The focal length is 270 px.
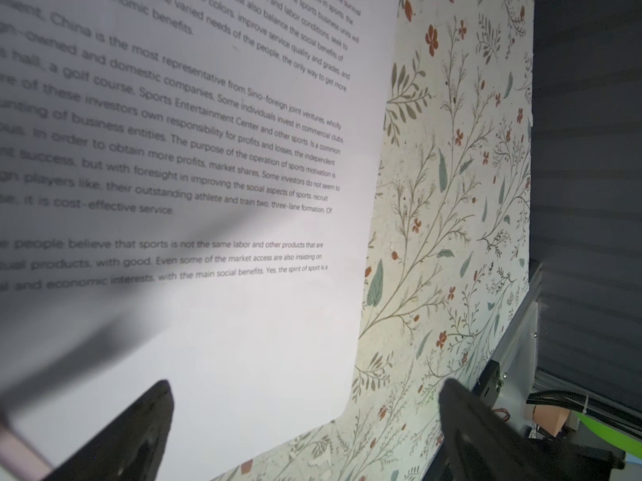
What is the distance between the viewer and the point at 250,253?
0.130 m

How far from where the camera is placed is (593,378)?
0.553 metres

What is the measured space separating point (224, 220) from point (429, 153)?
0.559 ft

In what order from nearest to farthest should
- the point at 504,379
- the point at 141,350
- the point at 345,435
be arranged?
the point at 141,350, the point at 345,435, the point at 504,379

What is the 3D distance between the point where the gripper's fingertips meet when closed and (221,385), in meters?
0.059

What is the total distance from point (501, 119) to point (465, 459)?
31.3 cm

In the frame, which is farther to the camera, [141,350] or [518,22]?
[518,22]

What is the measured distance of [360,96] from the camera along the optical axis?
16.1 cm

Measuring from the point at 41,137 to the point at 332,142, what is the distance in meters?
0.121

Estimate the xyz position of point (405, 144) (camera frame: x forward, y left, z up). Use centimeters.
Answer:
(19.6, -5.9, 6.3)

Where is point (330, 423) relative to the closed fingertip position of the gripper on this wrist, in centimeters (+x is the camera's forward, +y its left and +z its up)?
(9.8, -1.3, -7.0)

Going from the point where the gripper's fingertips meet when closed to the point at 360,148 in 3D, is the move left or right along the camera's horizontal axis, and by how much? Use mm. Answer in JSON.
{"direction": "right", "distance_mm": 30}

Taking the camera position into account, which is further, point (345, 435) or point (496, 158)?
point (496, 158)

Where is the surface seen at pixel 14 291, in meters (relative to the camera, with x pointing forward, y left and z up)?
(0.079, 0.096, -0.015)

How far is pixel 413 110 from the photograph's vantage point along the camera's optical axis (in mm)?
196

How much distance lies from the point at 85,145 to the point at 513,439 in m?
0.148

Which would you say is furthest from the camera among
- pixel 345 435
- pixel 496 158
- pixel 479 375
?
pixel 479 375

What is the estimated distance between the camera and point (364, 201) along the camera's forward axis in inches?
7.00

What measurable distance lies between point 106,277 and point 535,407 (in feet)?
2.889

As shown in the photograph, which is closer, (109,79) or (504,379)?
(109,79)

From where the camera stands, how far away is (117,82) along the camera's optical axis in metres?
0.088

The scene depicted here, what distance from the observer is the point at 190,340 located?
11.8cm

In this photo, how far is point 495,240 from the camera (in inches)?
13.38

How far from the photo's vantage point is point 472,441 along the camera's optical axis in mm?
79

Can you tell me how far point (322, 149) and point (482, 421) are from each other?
0.412 ft

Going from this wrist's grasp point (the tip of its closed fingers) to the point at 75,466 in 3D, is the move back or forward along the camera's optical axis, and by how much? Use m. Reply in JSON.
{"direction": "back", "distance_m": 0.037}

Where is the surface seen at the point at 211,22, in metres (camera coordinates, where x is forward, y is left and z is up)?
(0.104, 0.043, 0.080)
